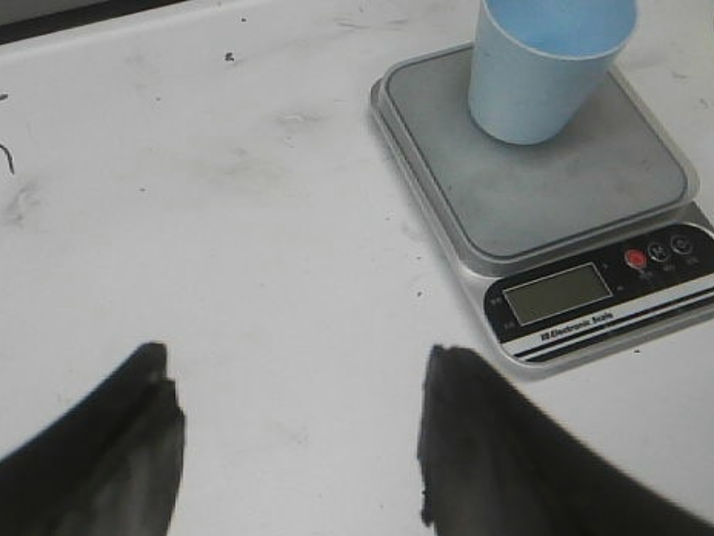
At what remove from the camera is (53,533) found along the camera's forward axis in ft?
0.231

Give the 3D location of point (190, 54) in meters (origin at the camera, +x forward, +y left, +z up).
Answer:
(0.493, 0.112, 0.143)

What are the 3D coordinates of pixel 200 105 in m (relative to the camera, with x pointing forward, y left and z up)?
(0.473, 0.100, 0.104)

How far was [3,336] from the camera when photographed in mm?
390

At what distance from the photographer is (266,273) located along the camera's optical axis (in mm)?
420

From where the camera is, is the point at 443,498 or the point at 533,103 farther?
the point at 533,103

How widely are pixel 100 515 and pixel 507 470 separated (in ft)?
0.152

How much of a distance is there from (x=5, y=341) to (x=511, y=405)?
353mm

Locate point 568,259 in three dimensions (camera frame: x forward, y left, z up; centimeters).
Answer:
(41.5, -11.3, 0.5)

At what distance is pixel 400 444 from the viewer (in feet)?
1.254

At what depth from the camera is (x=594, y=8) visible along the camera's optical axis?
0.388 meters

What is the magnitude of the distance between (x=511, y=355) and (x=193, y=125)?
0.237m

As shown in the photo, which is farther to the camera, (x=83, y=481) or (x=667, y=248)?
(x=667, y=248)

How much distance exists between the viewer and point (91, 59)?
48.4cm

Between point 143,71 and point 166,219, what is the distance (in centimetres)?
11.7

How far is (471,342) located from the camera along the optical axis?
41.1 centimetres

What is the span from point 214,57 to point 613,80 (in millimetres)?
252

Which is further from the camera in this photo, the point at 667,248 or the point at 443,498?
the point at 667,248

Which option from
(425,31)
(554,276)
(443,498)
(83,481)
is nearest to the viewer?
(83,481)

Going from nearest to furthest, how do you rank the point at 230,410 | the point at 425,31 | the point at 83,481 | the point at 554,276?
the point at 83,481, the point at 230,410, the point at 554,276, the point at 425,31

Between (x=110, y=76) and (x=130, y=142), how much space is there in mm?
57

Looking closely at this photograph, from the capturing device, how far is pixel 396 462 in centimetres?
37.8

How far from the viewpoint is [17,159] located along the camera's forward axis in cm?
44.3
